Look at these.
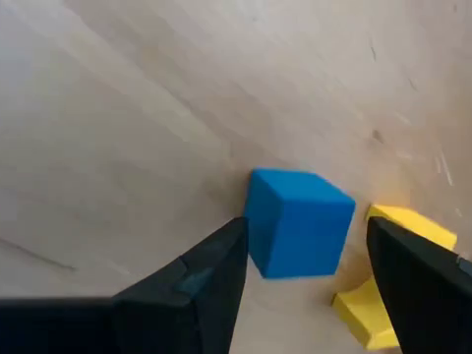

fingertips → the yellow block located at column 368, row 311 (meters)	0.07
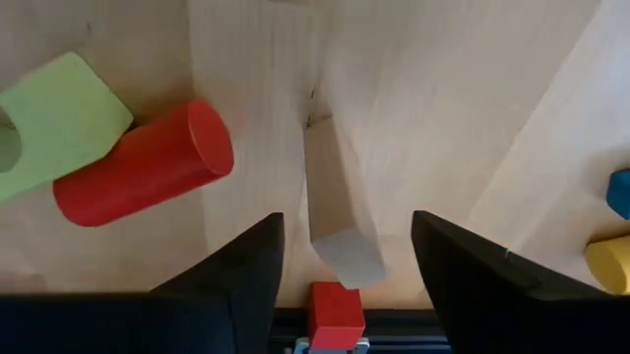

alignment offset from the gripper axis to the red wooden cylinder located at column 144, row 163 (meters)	left by 0.07 and up by 0.02
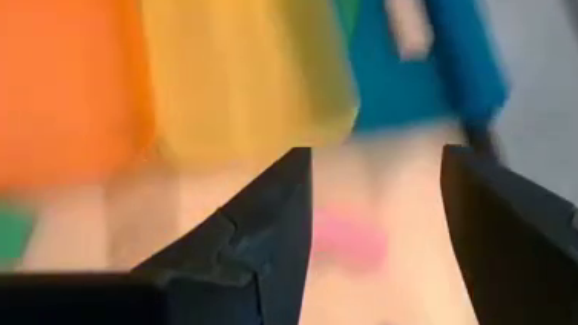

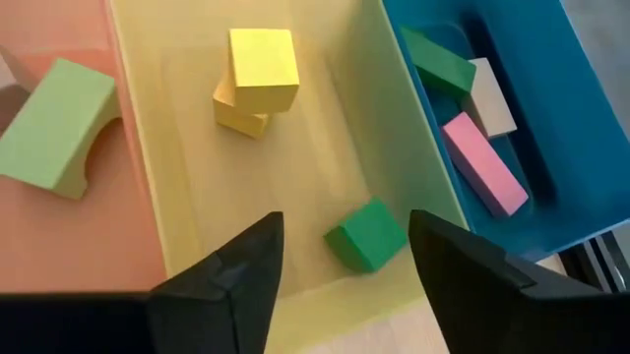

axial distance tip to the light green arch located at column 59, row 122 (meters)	0.05
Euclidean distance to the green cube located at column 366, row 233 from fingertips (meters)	0.07
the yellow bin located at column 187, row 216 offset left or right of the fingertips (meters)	left by 0.08
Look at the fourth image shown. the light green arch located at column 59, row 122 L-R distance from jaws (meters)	left by 0.13
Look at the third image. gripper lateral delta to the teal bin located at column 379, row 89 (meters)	right by 0.03
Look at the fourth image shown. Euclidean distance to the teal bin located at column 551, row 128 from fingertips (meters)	0.20
